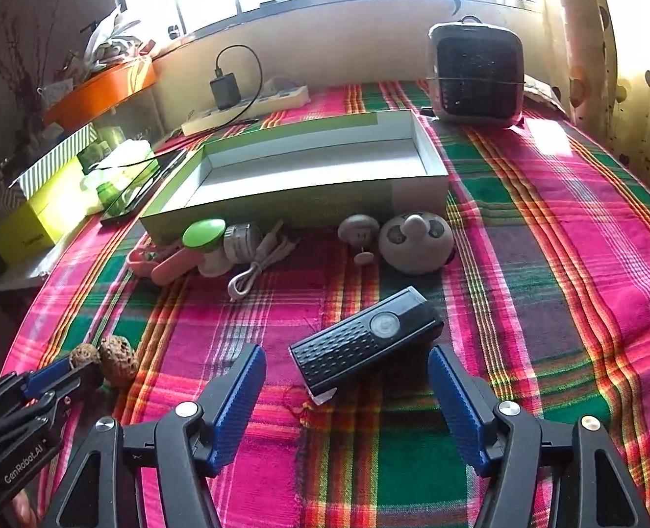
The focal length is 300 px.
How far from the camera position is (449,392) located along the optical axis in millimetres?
87

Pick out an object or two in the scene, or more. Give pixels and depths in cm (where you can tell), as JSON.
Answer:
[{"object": "curtain", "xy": [641, 65]}, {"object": "cloth", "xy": [542, 138], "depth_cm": 27.7}]

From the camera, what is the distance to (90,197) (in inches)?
13.31

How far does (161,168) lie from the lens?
15.53 inches

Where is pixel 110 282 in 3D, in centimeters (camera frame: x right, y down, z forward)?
(-20.2, 1.6, 23.1)

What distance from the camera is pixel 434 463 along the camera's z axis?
0.319ft

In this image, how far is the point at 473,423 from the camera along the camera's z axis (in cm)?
6.6

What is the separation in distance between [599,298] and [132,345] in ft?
1.003

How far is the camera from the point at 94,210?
0.359 meters

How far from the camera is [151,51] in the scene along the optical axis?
1.536 ft

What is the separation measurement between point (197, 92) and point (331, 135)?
1.585 feet

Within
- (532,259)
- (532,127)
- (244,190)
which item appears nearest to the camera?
(532,259)

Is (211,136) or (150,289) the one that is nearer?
(150,289)

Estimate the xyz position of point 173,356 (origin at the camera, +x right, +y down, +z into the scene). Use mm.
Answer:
(-92, 55, 161)

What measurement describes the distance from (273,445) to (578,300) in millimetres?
182

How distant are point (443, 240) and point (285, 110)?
425 mm

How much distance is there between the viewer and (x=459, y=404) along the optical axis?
78mm

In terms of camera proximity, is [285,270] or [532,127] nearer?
[285,270]
